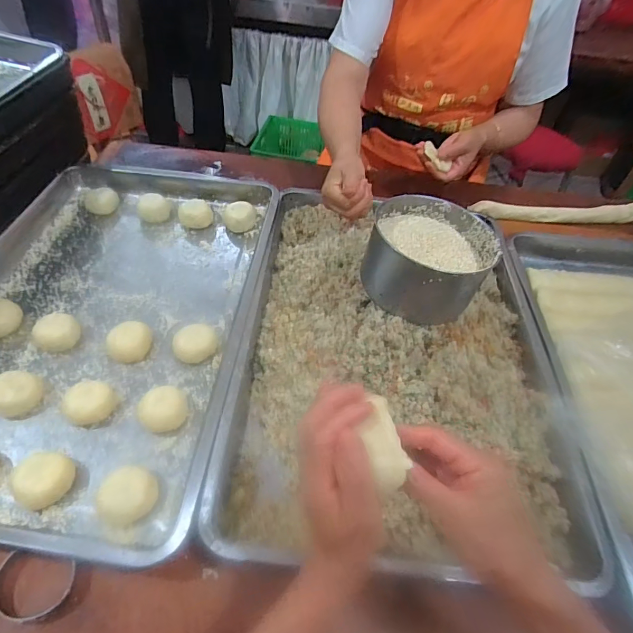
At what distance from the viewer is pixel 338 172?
0.619 metres

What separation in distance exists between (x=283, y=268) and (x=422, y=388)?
30.1 cm

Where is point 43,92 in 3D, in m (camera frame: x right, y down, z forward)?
(-0.468, -0.383, 0.715)

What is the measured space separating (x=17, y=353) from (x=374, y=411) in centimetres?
49.3

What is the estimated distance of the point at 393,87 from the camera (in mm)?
858

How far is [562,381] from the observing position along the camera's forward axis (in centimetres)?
52.0

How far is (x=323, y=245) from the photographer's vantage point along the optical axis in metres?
0.628

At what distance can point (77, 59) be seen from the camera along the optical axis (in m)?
1.522

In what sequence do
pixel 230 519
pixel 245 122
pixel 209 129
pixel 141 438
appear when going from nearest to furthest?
pixel 230 519
pixel 141 438
pixel 209 129
pixel 245 122

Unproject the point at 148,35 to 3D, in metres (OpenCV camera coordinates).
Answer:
(-0.639, -1.060, 1.597)

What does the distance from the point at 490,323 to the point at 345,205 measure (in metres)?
0.258

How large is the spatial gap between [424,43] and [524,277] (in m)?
0.480

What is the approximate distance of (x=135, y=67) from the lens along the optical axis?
1730mm

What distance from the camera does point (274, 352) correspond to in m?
0.505

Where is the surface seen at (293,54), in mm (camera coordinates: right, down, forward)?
(-103, -1131, 1834)

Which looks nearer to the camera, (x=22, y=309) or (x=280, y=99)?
(x=22, y=309)

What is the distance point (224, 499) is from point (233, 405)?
3.84 inches

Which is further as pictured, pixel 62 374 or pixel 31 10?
pixel 31 10

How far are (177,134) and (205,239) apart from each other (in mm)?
1439

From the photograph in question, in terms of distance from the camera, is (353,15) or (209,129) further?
(209,129)

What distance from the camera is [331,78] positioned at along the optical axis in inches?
29.76

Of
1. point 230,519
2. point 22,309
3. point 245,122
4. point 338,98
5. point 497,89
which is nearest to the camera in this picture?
point 230,519

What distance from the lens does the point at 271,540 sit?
1.268 ft
